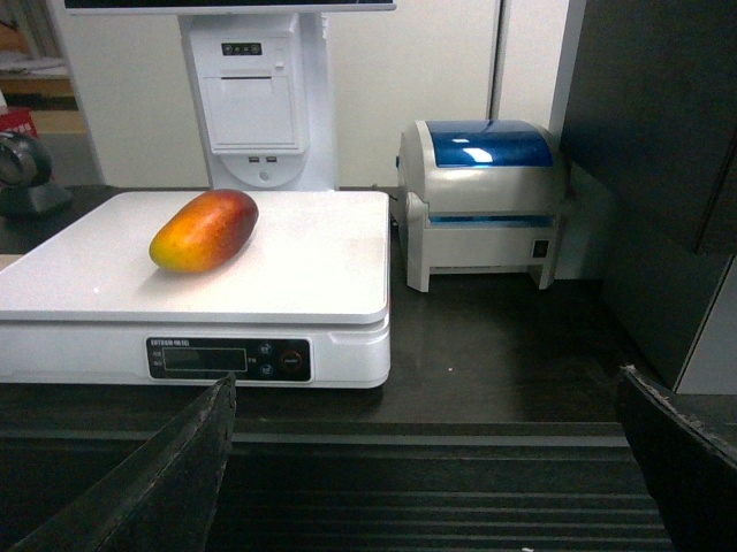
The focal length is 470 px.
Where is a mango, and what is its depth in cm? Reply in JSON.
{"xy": [204, 230], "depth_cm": 38.6}
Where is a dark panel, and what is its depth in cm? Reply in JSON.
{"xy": [656, 171], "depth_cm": 31.4}
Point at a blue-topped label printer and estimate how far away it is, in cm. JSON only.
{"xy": [483, 201], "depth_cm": 49.1}
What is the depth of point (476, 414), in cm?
38.4
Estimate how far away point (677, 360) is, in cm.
39.4
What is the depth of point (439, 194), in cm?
48.6
